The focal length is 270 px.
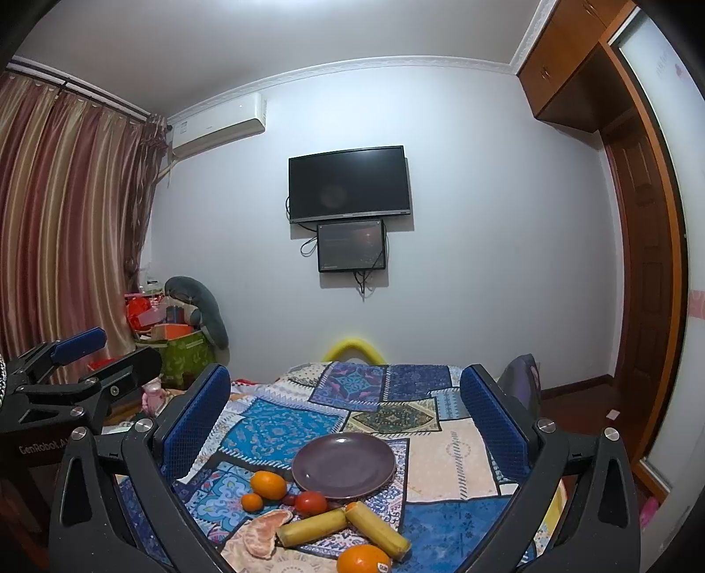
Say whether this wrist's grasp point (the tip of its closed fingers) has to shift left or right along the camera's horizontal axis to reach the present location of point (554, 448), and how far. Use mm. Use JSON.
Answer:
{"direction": "right", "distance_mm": 61}

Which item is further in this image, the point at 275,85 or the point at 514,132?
the point at 275,85

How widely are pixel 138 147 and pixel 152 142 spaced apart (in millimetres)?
138

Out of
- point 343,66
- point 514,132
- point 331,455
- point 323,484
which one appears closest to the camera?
point 323,484

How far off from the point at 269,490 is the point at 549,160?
222.8 centimetres

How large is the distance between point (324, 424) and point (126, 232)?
209.2 cm

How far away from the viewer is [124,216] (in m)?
1.543

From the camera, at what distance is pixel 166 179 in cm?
185.7

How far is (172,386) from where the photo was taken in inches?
54.73

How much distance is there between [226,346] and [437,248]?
152.2 centimetres

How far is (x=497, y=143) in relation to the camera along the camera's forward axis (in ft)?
4.609

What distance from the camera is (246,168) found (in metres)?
1.718

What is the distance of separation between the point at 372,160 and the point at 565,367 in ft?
6.376

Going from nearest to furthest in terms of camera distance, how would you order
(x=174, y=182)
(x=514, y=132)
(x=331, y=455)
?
(x=331, y=455), (x=514, y=132), (x=174, y=182)

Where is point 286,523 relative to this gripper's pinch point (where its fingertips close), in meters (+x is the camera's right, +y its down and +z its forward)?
(-0.090, 0.318, 0.170)

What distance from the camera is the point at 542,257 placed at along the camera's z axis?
4.631 ft

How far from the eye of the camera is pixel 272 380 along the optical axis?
1.766 metres

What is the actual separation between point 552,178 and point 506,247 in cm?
67.8

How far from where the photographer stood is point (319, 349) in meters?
1.700

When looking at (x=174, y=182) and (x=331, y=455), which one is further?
(x=174, y=182)

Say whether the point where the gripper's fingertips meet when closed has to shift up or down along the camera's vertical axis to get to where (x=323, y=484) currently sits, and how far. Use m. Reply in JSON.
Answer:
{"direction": "down", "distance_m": 0.307}

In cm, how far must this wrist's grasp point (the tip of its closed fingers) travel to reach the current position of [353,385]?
75.2

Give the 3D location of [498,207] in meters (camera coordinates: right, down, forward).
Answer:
(0.956, -0.529, 1.446)

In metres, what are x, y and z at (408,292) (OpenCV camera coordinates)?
(0.376, -0.002, 1.584)

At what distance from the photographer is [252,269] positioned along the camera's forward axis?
1.746 metres

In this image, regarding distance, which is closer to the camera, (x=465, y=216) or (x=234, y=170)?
(x=465, y=216)

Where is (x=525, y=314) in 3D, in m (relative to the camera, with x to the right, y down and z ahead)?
(1.149, 0.138, 1.459)
